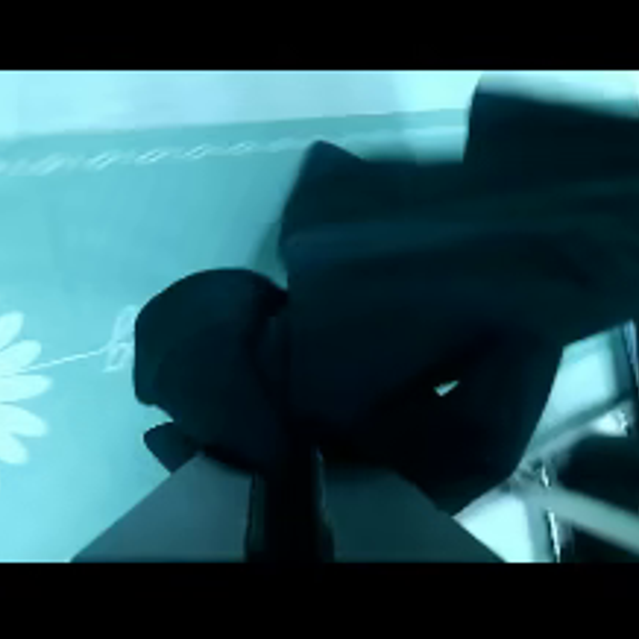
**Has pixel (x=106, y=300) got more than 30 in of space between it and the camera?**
No.

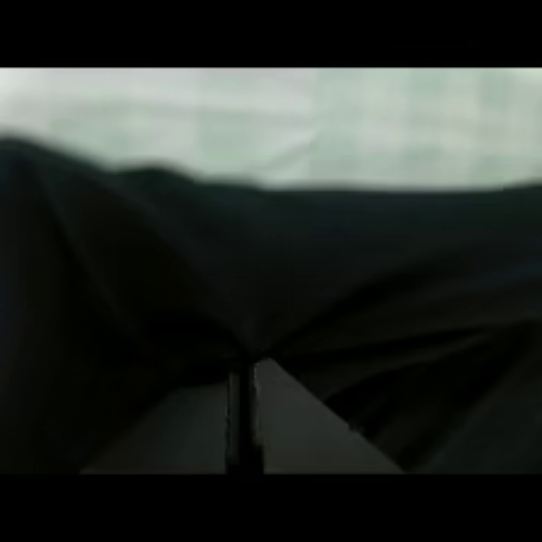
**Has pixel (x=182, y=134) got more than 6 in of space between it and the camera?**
Yes.

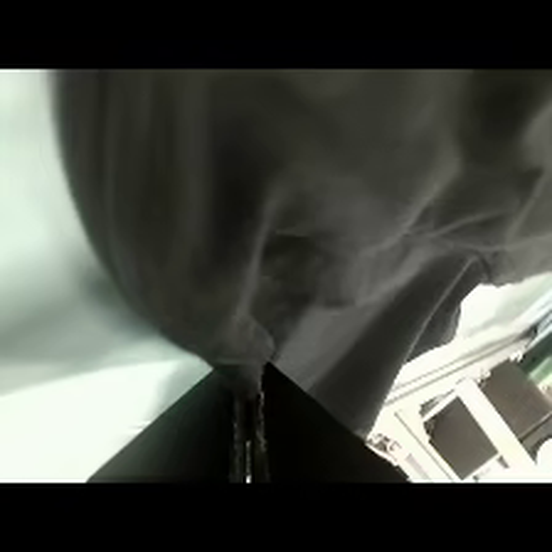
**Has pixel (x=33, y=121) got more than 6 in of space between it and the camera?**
No.

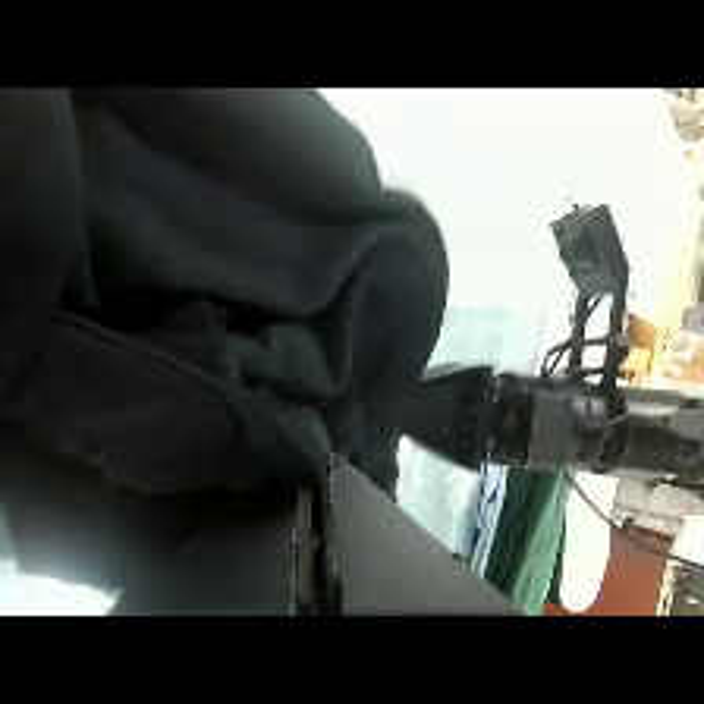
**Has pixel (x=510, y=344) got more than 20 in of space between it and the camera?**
Yes.

